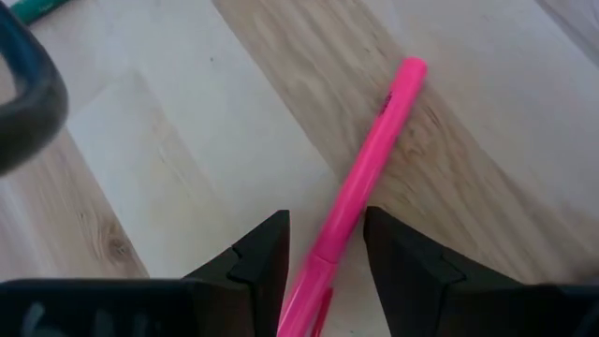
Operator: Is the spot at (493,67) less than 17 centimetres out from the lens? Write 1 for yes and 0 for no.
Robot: 1
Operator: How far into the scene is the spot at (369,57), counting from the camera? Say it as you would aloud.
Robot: Nine centimetres
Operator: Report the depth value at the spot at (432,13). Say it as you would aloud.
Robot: Nine centimetres
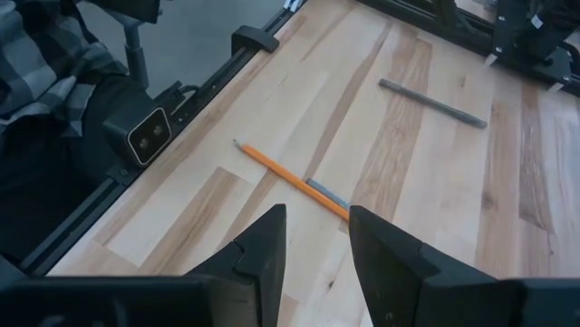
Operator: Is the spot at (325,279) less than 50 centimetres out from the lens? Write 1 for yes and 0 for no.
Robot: 1
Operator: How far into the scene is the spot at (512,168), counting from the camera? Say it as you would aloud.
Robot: Thirty-six centimetres
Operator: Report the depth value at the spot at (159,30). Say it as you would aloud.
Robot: One hundred fifty-three centimetres
